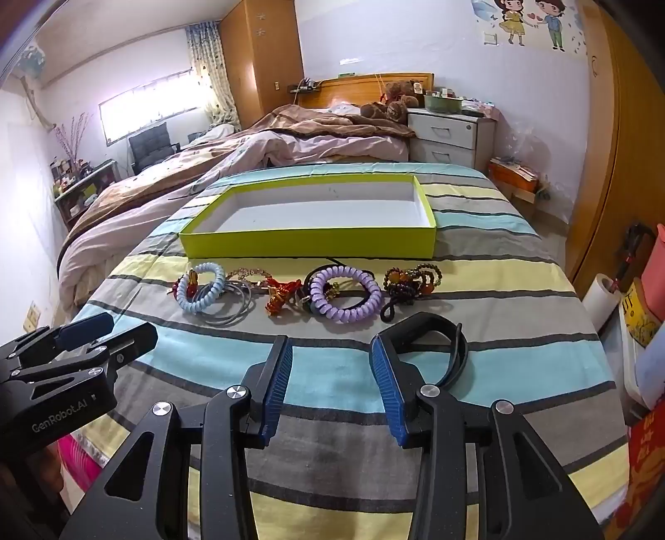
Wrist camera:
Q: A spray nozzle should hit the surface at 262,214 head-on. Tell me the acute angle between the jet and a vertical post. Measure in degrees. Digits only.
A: 2
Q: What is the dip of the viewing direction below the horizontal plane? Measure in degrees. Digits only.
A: 39
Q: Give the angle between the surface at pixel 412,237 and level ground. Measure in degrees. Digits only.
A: 88
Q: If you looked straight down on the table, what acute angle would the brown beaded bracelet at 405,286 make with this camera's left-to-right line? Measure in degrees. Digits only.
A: 23
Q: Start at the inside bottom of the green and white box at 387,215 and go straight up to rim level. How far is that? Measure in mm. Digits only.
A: 30
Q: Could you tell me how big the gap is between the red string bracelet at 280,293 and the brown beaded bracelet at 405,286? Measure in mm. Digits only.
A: 64
